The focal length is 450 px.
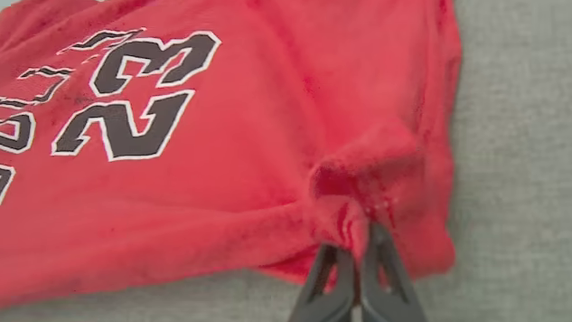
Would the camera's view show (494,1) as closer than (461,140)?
No

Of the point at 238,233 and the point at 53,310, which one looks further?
the point at 53,310

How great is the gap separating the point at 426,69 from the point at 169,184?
11.4 centimetres

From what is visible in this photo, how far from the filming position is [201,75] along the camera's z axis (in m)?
0.237

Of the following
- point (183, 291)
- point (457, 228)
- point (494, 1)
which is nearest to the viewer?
point (457, 228)

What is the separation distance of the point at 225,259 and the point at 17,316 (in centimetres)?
10.3

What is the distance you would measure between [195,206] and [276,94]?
0.059 metres

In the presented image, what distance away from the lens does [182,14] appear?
0.989 ft

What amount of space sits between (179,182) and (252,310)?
6.6 centimetres

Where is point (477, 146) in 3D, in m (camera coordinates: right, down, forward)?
(0.068, -0.006, 0.152)

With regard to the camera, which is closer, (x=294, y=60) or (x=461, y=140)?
(x=461, y=140)

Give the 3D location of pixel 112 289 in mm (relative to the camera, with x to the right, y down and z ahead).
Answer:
(-64, 48, 170)

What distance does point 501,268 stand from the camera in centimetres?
12.2

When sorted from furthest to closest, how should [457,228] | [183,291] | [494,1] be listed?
[494,1] > [183,291] > [457,228]

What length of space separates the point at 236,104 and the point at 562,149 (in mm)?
133

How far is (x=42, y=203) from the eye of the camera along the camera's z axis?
0.215 meters

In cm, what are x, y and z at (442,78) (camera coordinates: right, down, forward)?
(6.1, -3.2, 16.9)

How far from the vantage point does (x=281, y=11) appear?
23.7 cm

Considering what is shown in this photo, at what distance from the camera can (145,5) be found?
34.3 cm

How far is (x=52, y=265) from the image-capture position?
0.578ft

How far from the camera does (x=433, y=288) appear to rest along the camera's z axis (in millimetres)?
127

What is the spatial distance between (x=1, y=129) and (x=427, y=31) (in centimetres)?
23.8

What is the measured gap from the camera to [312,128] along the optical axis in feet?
0.580
